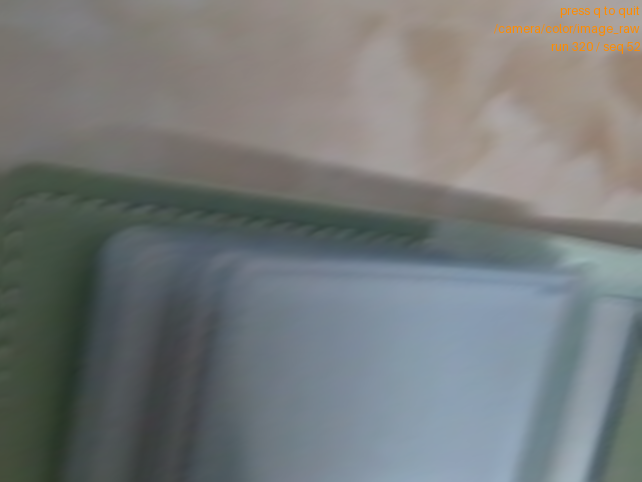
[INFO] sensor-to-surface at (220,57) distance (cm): 10.1
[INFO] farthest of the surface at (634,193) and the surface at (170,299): surface at (634,193)
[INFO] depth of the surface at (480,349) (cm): 11.6
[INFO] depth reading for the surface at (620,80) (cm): 13.5
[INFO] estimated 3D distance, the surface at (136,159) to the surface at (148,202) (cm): 0.5
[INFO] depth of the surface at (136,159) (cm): 9.8
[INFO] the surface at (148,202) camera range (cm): 9.9
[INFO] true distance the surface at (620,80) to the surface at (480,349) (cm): 4.7
